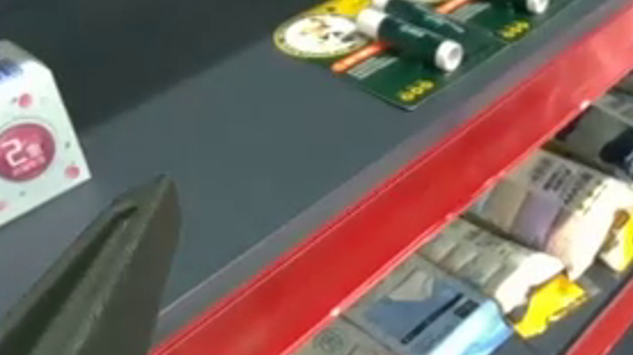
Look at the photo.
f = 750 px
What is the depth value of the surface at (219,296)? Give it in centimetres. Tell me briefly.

Around 30.3 centimetres.

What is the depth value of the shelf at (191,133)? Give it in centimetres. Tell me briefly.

Around 39.4 centimetres.

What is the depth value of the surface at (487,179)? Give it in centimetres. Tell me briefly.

Around 38.7 centimetres.

